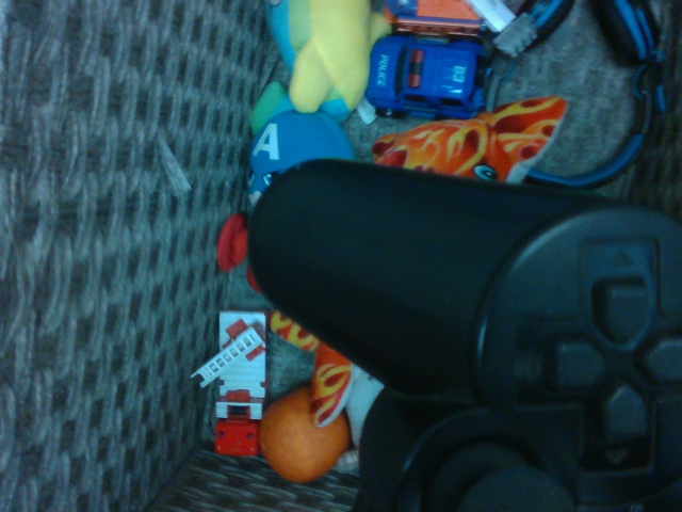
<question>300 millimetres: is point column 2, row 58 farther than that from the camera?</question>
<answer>no</answer>
